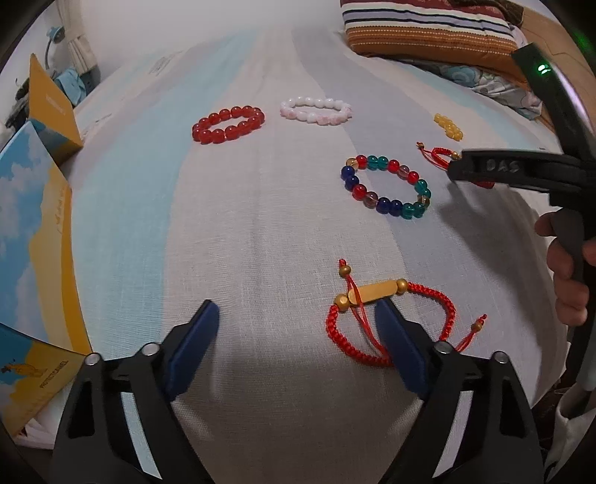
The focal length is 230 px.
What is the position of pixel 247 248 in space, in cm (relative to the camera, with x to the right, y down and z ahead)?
(-2.8, 0.2, 13.0)

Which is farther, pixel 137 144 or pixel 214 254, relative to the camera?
pixel 137 144

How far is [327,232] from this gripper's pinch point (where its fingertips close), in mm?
46

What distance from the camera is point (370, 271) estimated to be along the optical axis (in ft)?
0.400

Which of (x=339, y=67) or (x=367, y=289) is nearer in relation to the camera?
(x=367, y=289)

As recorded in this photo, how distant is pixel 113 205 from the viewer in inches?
6.07

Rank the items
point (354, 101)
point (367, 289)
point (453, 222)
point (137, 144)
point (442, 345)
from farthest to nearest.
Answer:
1. point (354, 101)
2. point (137, 144)
3. point (453, 222)
4. point (367, 289)
5. point (442, 345)

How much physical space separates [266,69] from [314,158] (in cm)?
38.6

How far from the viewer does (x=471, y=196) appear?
15.6cm

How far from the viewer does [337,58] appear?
1.538 feet

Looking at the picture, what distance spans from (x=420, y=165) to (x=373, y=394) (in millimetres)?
182

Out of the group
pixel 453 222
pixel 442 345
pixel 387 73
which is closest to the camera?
pixel 442 345

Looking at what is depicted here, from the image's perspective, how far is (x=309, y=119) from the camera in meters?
0.206

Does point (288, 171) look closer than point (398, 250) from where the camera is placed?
No

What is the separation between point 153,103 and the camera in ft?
1.044

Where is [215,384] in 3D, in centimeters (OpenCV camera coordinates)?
(-3.9, 6.7, 9.0)

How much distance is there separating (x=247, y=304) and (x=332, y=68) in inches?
19.70

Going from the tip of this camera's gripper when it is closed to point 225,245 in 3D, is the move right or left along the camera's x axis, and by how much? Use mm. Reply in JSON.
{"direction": "left", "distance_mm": 42}

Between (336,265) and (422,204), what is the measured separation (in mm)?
81

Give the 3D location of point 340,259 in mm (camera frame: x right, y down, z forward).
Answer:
(24, 8, 125)

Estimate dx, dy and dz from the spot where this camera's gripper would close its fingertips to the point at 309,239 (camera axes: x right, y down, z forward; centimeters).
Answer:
(0.8, -3.8, 0.2)

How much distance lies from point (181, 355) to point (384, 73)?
0.585m

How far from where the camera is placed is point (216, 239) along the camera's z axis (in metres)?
0.133

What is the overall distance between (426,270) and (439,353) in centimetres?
6.9

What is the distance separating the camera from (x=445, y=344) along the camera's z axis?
2.63 inches

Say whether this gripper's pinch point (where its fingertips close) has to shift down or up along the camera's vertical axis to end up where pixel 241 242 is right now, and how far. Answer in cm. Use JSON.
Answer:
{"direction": "up", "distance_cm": 3.6}

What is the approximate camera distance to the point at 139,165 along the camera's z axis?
0.601ft
